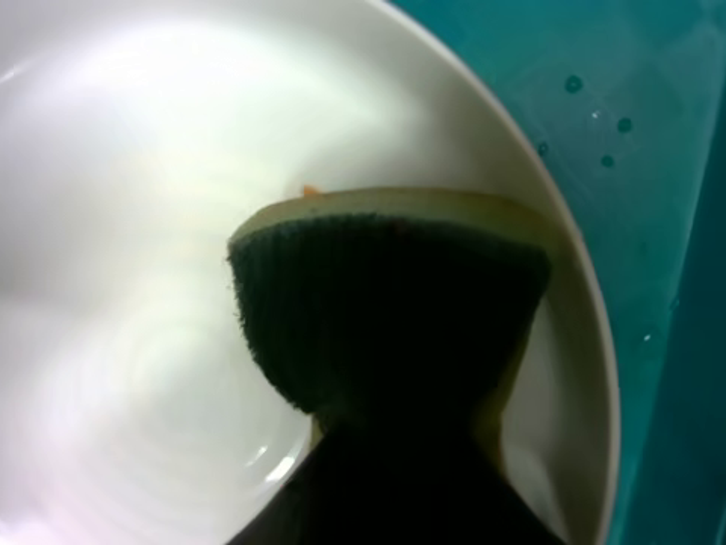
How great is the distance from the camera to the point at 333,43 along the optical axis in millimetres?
102

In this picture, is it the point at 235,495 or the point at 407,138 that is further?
the point at 235,495

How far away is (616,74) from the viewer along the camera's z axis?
0.09 metres

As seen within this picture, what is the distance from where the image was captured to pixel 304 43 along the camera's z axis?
104 millimetres

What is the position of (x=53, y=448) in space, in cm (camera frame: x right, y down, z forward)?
(-8.1, 4.6, 13.4)

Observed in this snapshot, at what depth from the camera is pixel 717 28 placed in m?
0.09

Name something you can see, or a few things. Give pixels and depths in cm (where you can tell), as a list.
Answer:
- tray floor (599, 129): 9.6 cm
- green-and-yellow sponge (389, 295)

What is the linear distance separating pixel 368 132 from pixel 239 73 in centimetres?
3.2

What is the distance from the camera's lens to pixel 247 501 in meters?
0.12

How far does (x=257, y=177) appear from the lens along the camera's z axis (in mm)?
113

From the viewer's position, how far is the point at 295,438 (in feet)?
0.39

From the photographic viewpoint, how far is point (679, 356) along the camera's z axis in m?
0.10

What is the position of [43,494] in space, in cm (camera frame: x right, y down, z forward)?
(-8.4, 5.9, 13.5)

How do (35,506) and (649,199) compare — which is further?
(35,506)

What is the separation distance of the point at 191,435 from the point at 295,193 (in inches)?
2.58

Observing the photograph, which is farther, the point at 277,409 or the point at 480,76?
the point at 277,409

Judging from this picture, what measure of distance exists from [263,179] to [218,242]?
1.9 centimetres

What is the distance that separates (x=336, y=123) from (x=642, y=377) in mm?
85
